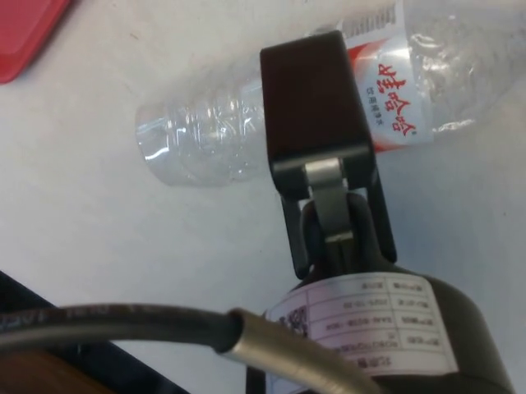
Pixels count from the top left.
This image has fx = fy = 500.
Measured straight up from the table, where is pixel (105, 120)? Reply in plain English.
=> Its height is 0.0 centimeters.
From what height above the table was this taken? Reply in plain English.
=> It's 26.6 centimeters up.
